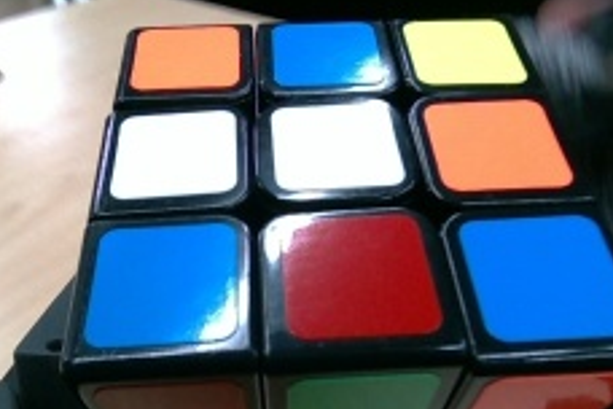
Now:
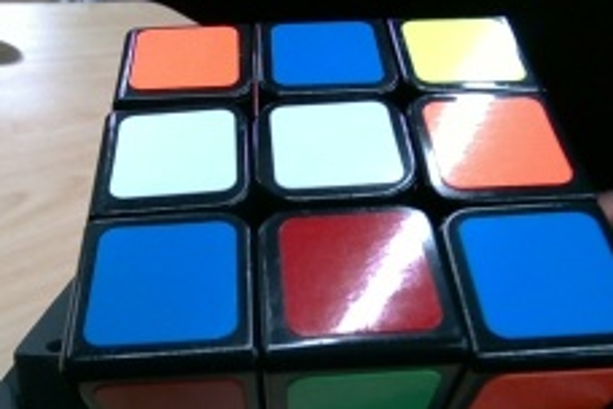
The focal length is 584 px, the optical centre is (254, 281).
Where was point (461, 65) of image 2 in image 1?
moved
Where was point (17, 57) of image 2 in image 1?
[2, 75]
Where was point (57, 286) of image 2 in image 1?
[58, 286]
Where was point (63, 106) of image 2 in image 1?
[47, 111]
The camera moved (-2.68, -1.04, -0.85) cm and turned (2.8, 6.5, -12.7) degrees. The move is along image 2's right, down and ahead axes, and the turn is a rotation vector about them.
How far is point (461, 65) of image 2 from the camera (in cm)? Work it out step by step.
Same point in image 1: it moved, so can't triangulate
Depth ≈ 9.0 cm
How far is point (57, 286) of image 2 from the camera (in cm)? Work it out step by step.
Same point in image 1: (58, 286)
Lens distortion: small
With the camera's turn undone = (58, 286) rotated by (-2.8, -6.5, 12.7) degrees = (-18, 262)
Shift in x = -18 − 57 = -75 px
Pixels from centre = -18 − 254 = -272 px
Depth = (focal length × move right − pixels from centre × move ahead) / shift = (584 × (-2.68) − (-272) × (-0.85)) / (-75) = (-1565.12 − 231.2) / (-75) = -1796.32 / (-75) = 24.0 cm
